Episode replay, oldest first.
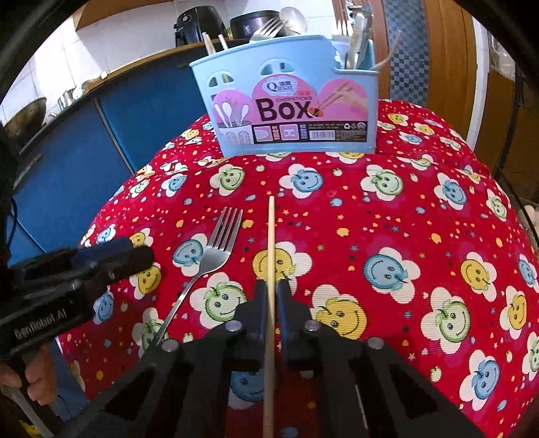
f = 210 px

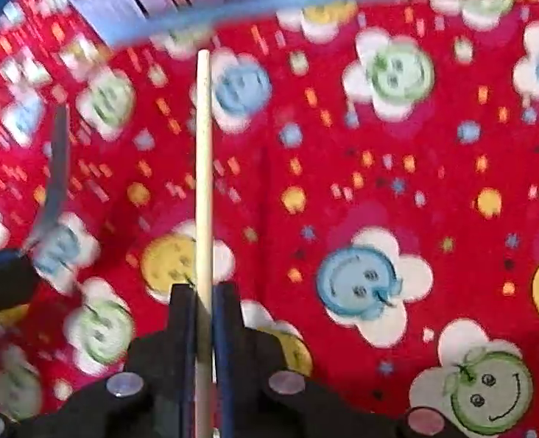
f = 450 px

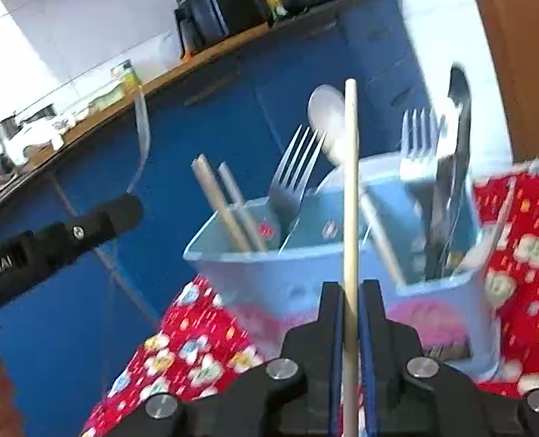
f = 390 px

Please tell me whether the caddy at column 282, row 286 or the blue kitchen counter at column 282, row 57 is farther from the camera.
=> The blue kitchen counter.
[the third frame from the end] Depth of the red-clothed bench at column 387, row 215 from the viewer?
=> About 5.6 inches.
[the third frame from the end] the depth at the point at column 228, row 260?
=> About 5.7 inches.
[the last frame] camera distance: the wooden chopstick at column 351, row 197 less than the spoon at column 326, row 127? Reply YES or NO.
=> YES.
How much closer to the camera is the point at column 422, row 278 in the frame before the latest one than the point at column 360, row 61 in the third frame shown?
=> 37.1 inches.
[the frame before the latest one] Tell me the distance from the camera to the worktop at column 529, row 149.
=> About 5.8 inches.
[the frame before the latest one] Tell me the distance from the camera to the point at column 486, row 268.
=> About 5.4 inches.
